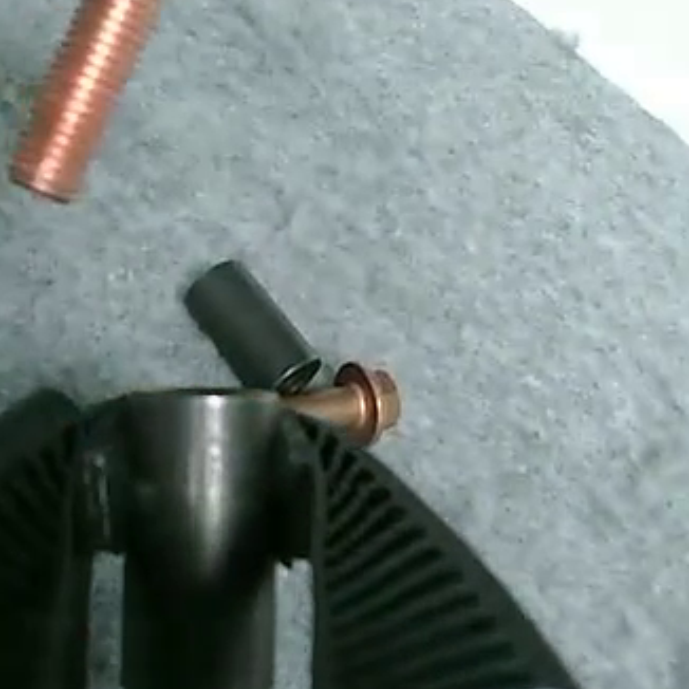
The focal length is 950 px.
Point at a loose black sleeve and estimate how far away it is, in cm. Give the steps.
Location: (250, 326)
Edges: (203, 273), (297, 390)
Apparent span = sqrt((297 - 203)**2 + (390 - 273)**2) = 150 px
True span ~ 3.6 cm
Distance = focal length * true span / apparent span = 950 * 3.6 / 150 = 22.8 cm
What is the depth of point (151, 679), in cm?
11.3
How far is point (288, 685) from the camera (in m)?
0.18
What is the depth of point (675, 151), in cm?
41.9
